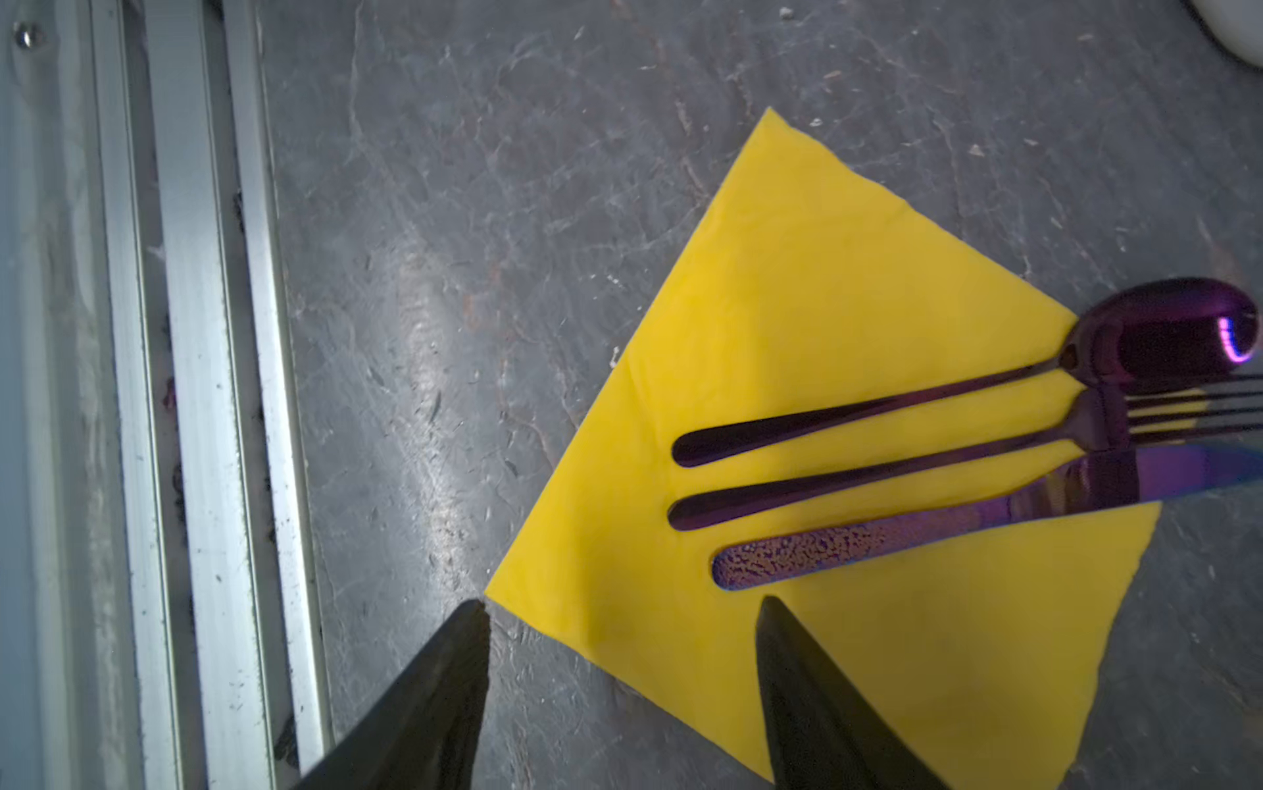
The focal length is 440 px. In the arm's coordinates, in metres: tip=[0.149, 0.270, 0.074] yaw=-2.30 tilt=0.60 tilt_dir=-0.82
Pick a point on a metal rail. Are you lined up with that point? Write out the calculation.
Metal rail: pixel (198, 410)
Going straight down, the gripper lands at: (605, 554)
Gap right in the image ≈ -0.145 m
Gap up in the image ≈ 0.049 m
Image right, in the arm's axes = (cos(yaw), sin(yaw)) = (cos(-2.30), sin(-2.30)) = (-0.666, -0.746)
Image up, in the arm's axes = (-sin(yaw), cos(yaw)) = (0.746, -0.666)
Move = gap right × image right + gap up × image up = -0.145 × (-0.666, -0.746) + 0.049 × (0.746, -0.666) = (0.133, 0.076) m
New position = tip + move = (0.149, 0.270) + (0.133, 0.076) = (0.282, 0.346) m
Distance to move = √(0.133² + 0.076²) = 0.153 m
Lined up (within 0.02 m)? 0.153 ≥ 0.02, so no
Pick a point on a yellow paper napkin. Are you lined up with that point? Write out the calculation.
Yellow paper napkin: pixel (786, 308)
Going straight down, the gripper lands at: (605, 554)
Gap right in the image ≈ 0.068 m
Gap up in the image ≈ 0.084 m
Image right, in the arm's axes = (cos(yaw), sin(yaw)) = (cos(-2.30), sin(-2.30)) = (-0.666, -0.746)
Image up, in the arm's axes = (-sin(yaw), cos(yaw)) = (0.746, -0.666)
Move = gap right × image right + gap up × image up = 0.068 × (-0.666, -0.746) + 0.084 × (0.746, -0.666) = (0.017, -0.107) m
New position = tip + move = (0.149, 0.270) + (0.017, -0.107) = (0.166, 0.163) m
Distance to move = √(0.017² + (-0.107)²) = 0.108 m
Lined up (within 0.02 m)? 0.108 ≥ 0.02, so no
